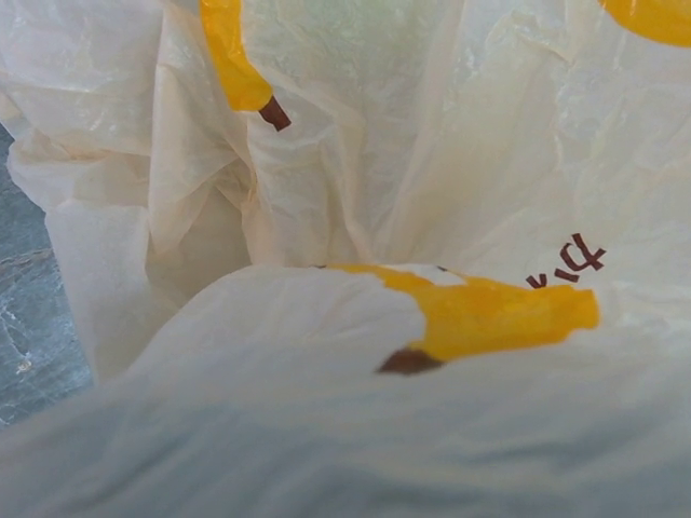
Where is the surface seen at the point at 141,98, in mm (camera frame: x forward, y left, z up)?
(113, 47, 37)

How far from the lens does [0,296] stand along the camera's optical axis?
0.157m

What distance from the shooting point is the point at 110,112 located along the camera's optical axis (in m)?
0.114

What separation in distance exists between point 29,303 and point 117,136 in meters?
0.077

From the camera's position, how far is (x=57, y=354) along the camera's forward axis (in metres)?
0.161

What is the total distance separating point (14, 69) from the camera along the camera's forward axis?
10.9cm

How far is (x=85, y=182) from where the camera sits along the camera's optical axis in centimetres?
11.5

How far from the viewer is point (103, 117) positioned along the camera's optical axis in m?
0.114

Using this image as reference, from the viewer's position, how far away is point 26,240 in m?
0.158

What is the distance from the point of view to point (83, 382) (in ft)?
0.537

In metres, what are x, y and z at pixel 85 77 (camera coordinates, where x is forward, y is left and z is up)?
(0.110, 0.058, 0.041)

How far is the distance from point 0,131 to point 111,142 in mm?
65

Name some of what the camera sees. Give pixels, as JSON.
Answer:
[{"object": "crinkly plastic bag", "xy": [360, 162]}]
